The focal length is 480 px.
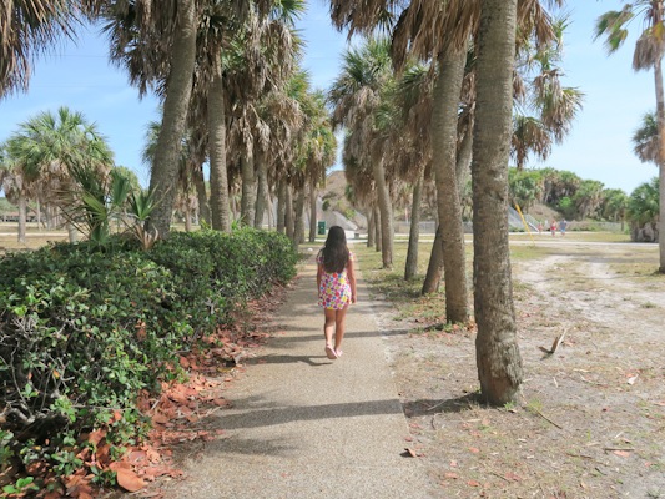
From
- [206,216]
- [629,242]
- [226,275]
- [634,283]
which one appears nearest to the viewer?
[226,275]

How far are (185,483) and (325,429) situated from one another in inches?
44.8

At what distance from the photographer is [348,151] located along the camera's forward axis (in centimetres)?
1874

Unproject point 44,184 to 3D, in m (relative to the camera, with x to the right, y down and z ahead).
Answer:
(-15.53, -3.53, 26.01)

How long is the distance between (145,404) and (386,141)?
12.7 meters

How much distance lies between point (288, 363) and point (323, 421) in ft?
5.69

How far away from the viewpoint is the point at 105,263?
3521 mm

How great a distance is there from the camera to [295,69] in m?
13.0

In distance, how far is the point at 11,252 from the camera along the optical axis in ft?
12.7

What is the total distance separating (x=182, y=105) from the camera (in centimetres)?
736

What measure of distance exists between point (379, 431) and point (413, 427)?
32cm

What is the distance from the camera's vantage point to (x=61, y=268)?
318 cm

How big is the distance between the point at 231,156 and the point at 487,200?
1351cm

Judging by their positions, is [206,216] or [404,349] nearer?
[404,349]

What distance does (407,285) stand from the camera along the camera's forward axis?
41.6ft

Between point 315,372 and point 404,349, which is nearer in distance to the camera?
point 315,372

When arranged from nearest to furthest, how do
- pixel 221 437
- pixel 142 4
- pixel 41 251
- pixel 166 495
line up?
pixel 166 495
pixel 221 437
pixel 41 251
pixel 142 4

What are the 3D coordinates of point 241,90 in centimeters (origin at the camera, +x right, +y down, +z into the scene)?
(-242, -424, 1275)

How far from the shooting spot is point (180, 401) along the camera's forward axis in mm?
4298

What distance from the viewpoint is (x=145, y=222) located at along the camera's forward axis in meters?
6.75

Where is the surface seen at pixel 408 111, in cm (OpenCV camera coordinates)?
(174, -315, 1087)

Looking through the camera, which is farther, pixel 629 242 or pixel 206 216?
pixel 629 242

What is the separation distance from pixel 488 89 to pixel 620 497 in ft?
10.6
